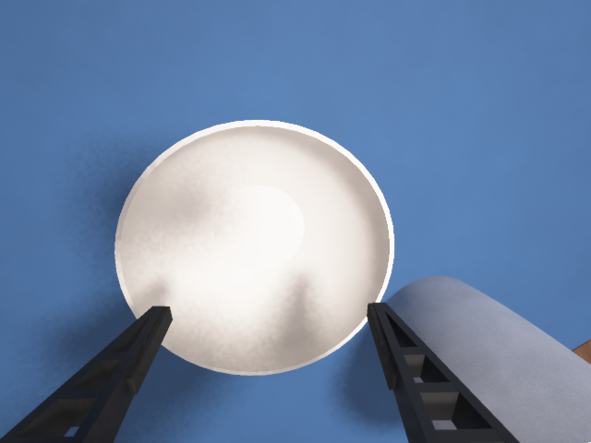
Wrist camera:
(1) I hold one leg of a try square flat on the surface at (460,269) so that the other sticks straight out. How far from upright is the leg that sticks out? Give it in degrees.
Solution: 0°
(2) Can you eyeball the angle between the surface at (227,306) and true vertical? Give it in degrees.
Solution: 44°
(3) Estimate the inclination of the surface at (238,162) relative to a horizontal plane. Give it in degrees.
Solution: 41°
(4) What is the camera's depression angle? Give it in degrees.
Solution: 71°
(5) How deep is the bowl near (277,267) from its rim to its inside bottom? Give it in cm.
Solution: 4.9 cm
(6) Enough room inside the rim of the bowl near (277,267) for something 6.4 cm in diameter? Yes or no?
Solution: Yes
